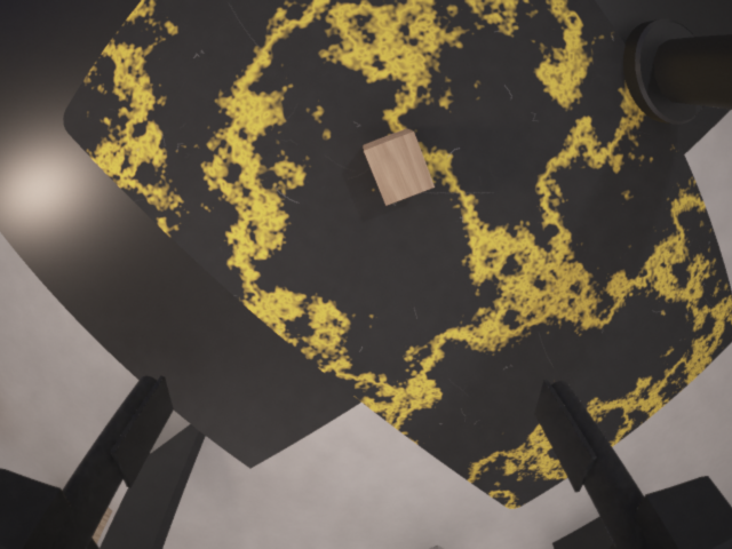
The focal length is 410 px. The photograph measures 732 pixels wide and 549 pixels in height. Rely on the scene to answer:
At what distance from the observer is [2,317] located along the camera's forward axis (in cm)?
137.1

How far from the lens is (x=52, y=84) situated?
0.832 ft

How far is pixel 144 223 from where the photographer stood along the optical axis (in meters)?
0.31

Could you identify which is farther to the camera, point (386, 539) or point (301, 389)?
point (386, 539)

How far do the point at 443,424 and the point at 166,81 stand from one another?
0.40 m

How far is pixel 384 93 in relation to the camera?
272mm

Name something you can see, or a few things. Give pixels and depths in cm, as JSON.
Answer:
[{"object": "block", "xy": [398, 166], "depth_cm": 25.4}]

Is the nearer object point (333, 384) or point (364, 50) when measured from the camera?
point (364, 50)

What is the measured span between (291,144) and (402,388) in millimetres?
235

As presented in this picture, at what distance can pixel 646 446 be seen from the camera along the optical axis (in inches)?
68.39

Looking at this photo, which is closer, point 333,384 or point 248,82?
point 248,82

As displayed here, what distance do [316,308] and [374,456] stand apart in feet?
4.97

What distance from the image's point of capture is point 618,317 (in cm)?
34.8

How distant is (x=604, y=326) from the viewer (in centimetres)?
35.2

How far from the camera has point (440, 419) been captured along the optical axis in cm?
38.9

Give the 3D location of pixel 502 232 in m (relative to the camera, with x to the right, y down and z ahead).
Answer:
(0.109, -0.033, 0.314)

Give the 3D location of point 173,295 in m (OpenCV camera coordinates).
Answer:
(-0.169, 0.019, 0.333)
